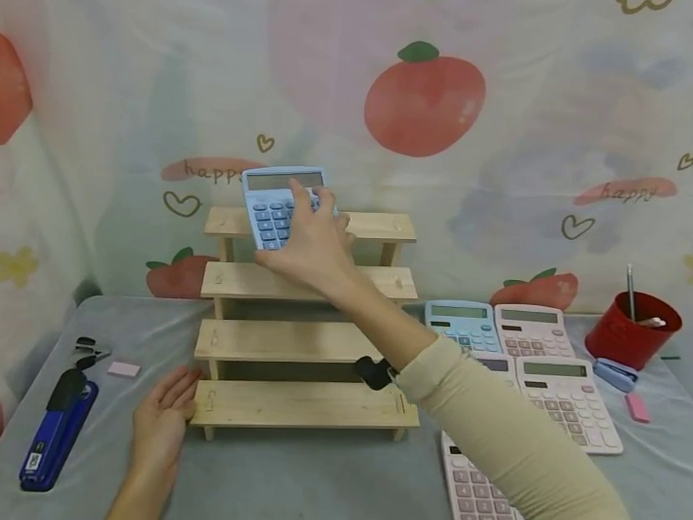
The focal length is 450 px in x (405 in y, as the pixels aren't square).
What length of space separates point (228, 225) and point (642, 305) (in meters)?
0.668

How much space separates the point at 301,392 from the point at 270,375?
0.052m

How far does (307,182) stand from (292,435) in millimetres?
375

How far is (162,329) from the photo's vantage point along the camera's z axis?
2.446 ft

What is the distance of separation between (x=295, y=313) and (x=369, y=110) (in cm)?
38.5

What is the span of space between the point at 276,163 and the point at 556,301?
0.581 m

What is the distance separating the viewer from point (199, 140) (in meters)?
0.591

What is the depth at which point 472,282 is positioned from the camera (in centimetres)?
80.7

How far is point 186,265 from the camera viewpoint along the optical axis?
0.747 meters

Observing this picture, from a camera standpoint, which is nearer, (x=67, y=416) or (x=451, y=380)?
(x=451, y=380)

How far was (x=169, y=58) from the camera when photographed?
50.6cm

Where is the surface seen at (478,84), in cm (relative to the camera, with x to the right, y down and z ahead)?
(16.3, -24.2, 55.8)

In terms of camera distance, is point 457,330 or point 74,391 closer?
point 74,391

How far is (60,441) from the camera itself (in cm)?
56.2

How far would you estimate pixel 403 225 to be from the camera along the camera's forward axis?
2.179 ft

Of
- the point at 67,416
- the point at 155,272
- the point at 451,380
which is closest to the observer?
the point at 451,380

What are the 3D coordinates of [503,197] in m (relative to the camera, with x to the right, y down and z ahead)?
(0.230, -0.104, 0.679)

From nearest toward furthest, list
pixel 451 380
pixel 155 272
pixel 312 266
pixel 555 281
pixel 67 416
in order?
pixel 451 380, pixel 312 266, pixel 67 416, pixel 155 272, pixel 555 281

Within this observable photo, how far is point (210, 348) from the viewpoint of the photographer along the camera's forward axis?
58.7 centimetres

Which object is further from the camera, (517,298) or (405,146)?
(517,298)

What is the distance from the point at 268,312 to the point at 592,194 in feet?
1.782

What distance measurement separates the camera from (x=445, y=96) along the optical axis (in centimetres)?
56.6

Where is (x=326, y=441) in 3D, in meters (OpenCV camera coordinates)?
(-0.027, 0.263, 0.615)
